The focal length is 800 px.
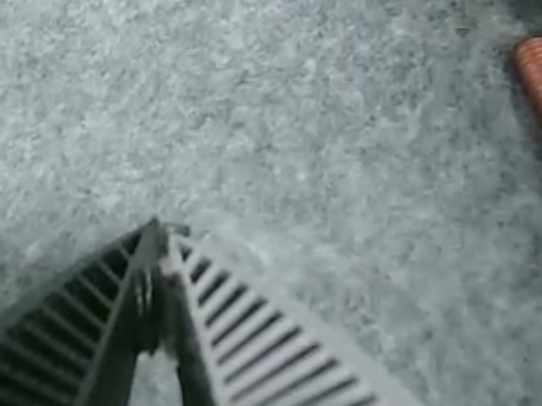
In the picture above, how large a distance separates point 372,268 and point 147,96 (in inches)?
2.73

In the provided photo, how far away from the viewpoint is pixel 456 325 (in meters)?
0.170

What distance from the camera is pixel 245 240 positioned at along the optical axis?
0.596 feet

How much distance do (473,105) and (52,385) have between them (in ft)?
0.403

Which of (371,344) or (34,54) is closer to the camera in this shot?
(371,344)

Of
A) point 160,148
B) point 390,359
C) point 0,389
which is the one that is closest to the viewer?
point 0,389

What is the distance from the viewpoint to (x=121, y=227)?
186 millimetres

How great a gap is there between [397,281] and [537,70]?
5.6 centimetres

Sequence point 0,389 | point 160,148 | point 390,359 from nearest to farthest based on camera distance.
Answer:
point 0,389 → point 390,359 → point 160,148

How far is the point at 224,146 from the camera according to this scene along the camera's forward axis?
19.0 cm

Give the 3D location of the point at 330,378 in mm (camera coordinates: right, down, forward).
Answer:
(7, 20, 95)

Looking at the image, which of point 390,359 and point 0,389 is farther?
point 390,359

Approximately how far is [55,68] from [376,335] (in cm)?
10.5

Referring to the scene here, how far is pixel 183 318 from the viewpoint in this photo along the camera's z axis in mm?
109

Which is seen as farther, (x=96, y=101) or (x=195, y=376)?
(x=96, y=101)

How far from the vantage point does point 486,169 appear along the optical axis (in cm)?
17.9

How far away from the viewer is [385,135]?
0.185 meters

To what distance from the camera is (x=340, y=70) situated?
0.192 m

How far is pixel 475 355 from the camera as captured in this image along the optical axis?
16.7cm

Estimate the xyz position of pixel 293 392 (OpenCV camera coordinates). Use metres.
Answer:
(0.002, 0.021, 0.093)

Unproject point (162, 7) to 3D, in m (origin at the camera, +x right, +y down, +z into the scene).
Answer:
(-0.029, -0.051, 0.206)

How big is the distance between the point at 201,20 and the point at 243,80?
0.022 m

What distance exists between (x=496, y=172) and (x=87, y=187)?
9.4 cm
